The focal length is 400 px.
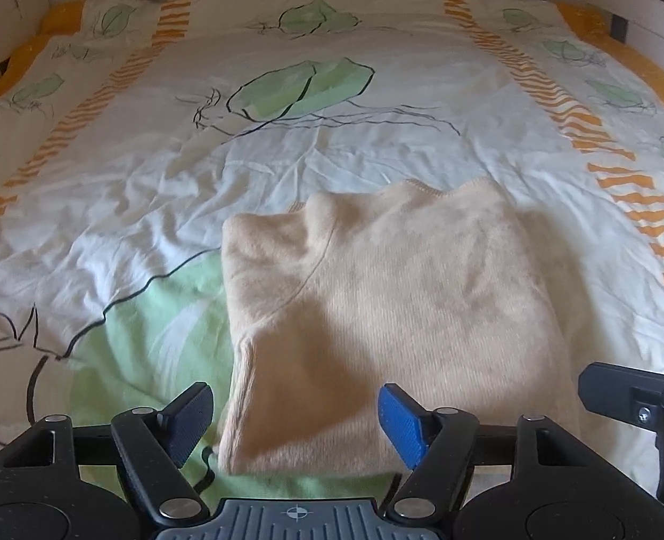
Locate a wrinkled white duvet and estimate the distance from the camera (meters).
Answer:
(302, 169), 0.414 meters

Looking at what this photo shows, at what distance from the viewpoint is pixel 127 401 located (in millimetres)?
213

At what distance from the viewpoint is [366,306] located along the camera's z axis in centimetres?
22.4

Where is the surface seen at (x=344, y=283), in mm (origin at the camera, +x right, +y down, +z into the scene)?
(7, 8, 239)

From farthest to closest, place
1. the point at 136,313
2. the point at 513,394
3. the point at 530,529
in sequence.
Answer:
the point at 136,313 > the point at 513,394 > the point at 530,529

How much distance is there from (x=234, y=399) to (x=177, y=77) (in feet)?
2.488

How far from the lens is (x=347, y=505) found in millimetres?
60

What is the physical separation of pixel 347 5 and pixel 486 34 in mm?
415

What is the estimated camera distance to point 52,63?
0.753 m

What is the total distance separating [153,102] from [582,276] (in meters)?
0.694

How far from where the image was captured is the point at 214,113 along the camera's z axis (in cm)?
55.4

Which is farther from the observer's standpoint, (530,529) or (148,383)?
(148,383)

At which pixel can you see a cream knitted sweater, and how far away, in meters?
[380, 306], 0.222 meters

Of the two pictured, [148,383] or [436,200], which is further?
[436,200]

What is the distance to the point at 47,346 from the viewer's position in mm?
230

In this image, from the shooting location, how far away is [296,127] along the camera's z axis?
489 mm

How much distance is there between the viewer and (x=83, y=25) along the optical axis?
0.937 meters

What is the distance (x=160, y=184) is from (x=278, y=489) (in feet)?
1.156

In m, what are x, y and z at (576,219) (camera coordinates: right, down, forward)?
(0.236, -0.052, 0.329)
